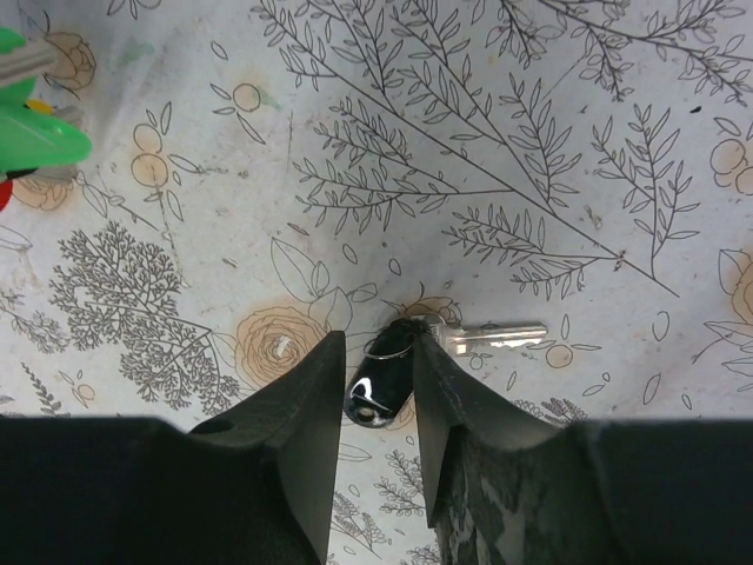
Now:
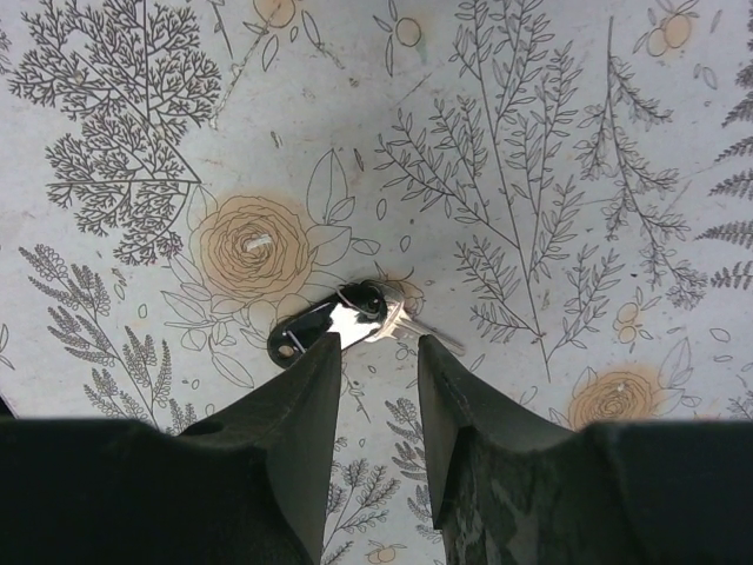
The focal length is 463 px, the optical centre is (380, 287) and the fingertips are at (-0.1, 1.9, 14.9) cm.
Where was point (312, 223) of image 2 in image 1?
[306, 304]
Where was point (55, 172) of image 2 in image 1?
[135, 382]
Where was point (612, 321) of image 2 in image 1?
[712, 181]
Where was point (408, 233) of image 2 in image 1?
[391, 256]
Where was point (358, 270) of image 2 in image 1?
[374, 316]
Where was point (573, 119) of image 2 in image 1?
[460, 21]
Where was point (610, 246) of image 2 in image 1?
[629, 105]
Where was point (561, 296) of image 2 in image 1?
[610, 200]
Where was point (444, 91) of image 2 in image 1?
[315, 115]
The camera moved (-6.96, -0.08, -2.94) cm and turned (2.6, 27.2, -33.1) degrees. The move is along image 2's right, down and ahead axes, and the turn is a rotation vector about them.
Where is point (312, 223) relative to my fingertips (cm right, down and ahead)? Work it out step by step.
In image 1: (306, 304)
Lens distortion: small
Corrected for the turn = (306, 304) rotated by (-2.6, -27.2, 33.1) degrees = (52, 205)
Parallax in x = 52 - 312 = -260 px
Pixels from centre = 52 - 380 = -328 px
Depth = (focal length * move right - pixels from centre * move ahead) / parallax = (463 * (-6.96) - (-328) * (-2.94)) / (-260) = (-3222.48 - 964.32) / (-260) = -4186.8 / (-260) = 16.1 cm
Right of the camera = (x - centre x) * depth / focal length = (312 - 380) * 16.1 / 463 = -2.4 cm
Down from the camera = (y - centre y) * depth / focal length = (223 - 287) * 16.1 / 463 = -2.2 cm
Offset = (right, down, depth) - fingertips = (-2.4, -2.2, 16.1) - (-0.1, 1.9, 14.9) = (-2.3, -4.1, 1.2) cm
Is that point where the fingertips would close? no
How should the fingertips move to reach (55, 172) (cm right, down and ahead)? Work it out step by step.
In image 1: (135, 382)
Lens distortion: small
Corrected for the turn = (135, 382) rotated by (-2.6, -27.2, 33.1) degrees = (-304, 141)
Parallax in x = -304 - 55 = -359 px
Pixels from centre = -304 - 380 = -684 px
Depth = (focal length * move right - pixels from centre * move ahead) / parallax = (463 * (-6.96) - (-684) * (-2.94)) / (-359) = (-3222.48 - 2010.96) / (-359) = -5233.44 / (-359) = 14.6 cm
Right of the camera ≈ -10.4 cm
Down from the camera ≈ -3.7 cm
Offset = (right, down, depth) - fingertips = (-10.4, -3.7, 14.6) - (-0.1, 1.9, 14.9) = (-10.3, -5.6, -0.3) cm
Is that point where the fingertips would close? no
